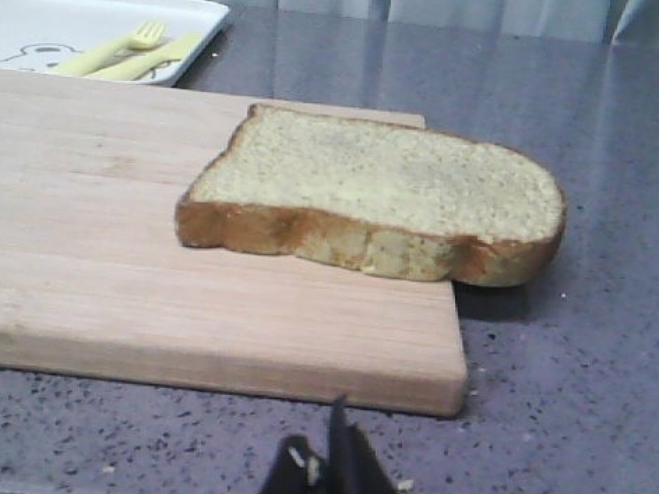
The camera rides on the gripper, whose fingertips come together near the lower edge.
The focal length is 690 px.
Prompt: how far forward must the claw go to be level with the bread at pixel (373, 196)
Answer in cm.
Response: 15.9 cm

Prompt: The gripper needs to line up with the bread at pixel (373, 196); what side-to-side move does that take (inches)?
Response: right: 0.8 in

